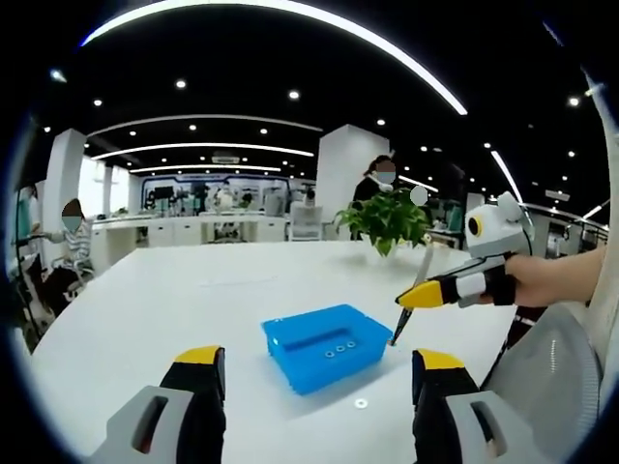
Question: is the potted plant at (388, 218) more distant from the lens than the tweezers at (406, 309)
Format: JSON
Answer: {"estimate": true}

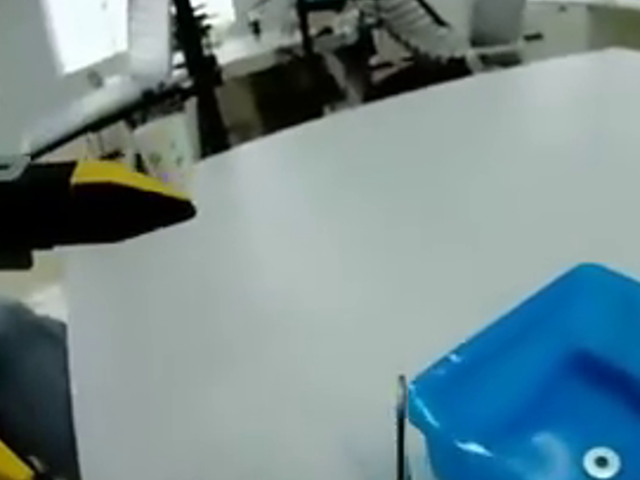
Question: is the surface at (549, 334) more distant from the lens than the surface at (277, 114)
Format: JSON
Answer: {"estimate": false}

